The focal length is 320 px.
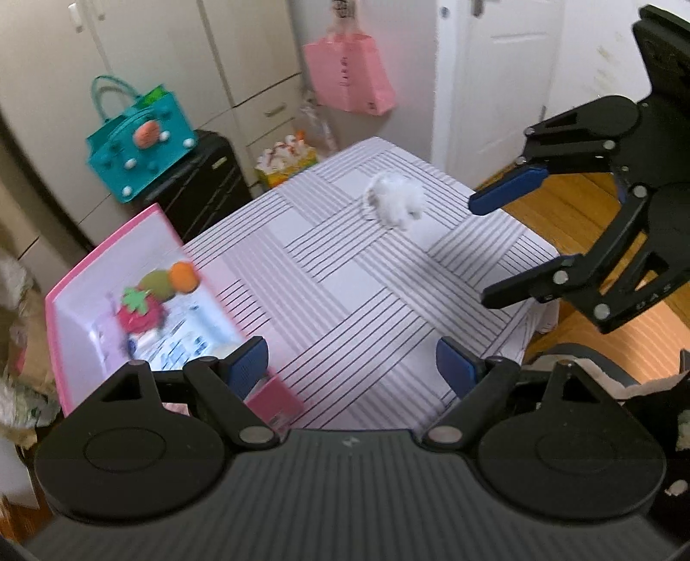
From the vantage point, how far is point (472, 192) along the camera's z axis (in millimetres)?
458

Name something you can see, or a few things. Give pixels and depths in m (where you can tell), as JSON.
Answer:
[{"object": "strawberry plush", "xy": [140, 313], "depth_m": 0.311}, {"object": "pink box", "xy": [56, 311]}, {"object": "striped table", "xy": [345, 276], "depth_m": 0.387}, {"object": "pink bag", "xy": [349, 74], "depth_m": 0.903}]

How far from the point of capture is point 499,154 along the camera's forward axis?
1287 millimetres

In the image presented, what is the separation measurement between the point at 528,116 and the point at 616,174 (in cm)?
151.1

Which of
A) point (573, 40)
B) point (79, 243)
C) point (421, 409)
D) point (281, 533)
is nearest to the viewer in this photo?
point (281, 533)

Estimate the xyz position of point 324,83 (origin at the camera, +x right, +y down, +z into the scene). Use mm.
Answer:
(-86, -643, 1004)

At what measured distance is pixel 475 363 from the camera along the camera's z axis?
10.9cm

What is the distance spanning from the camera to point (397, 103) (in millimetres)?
940

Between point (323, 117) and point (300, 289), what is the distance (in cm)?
107.7

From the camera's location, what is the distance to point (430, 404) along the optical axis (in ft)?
0.943

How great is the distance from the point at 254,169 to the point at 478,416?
1374 millimetres

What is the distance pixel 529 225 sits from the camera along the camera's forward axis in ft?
4.000

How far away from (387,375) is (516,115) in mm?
1354

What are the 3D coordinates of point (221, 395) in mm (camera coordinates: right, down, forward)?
(-34, 35, 77)

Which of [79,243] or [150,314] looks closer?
[150,314]

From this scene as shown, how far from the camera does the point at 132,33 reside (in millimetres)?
587

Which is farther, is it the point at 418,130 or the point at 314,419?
the point at 418,130

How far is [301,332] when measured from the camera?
34.9 cm
